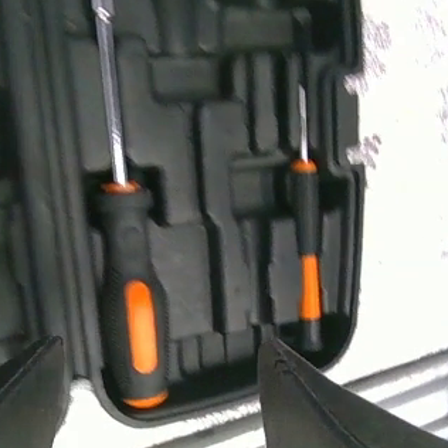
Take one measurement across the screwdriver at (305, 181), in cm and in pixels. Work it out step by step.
True span ~ 14.3 cm
Edge pixels: (300, 56), (312, 350)
Span in pixels = sqrt((312 - 300)**2 + (350 - 56)**2) = 294 px
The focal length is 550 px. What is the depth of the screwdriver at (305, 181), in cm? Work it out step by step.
Distance = focal length * true span / span in pixels = 550 * 14.3 / 294 = 26.8 cm
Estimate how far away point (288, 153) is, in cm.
26.0
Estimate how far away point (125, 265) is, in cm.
23.0
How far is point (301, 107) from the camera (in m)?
0.26
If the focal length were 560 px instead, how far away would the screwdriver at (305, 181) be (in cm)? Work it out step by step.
Distance = focal length * true span / span in pixels = 560 * 14.3 / 294 = 27.2 cm
